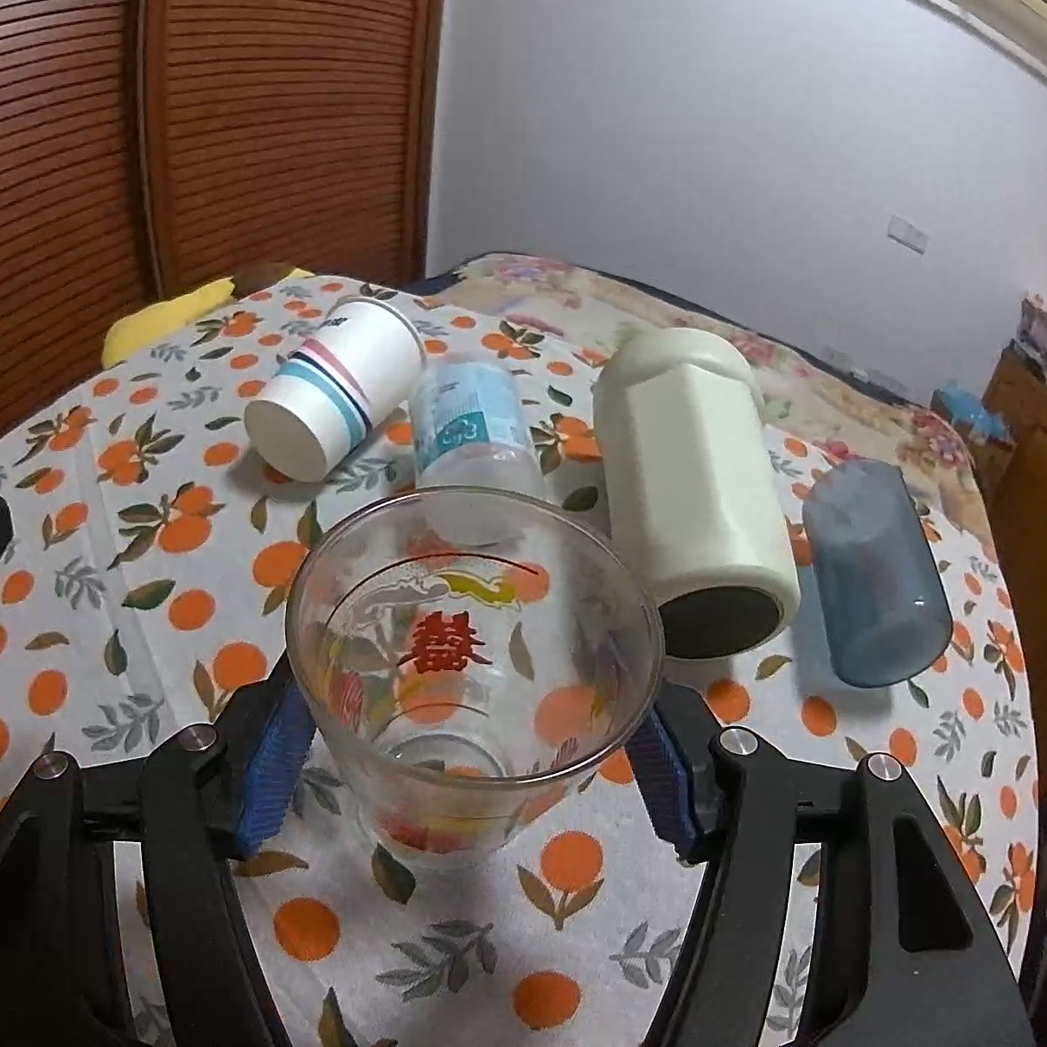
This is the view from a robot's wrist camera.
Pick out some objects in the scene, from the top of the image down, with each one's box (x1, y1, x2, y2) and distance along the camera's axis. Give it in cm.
yellow cloth: [101, 268, 312, 369]; 49.8 cm
white striped paper cup: [244, 297, 425, 481]; 24.9 cm
clear plastic bottle: [409, 352, 546, 499]; 21.3 cm
blue-gray plastic cup: [803, 459, 953, 687]; 16.2 cm

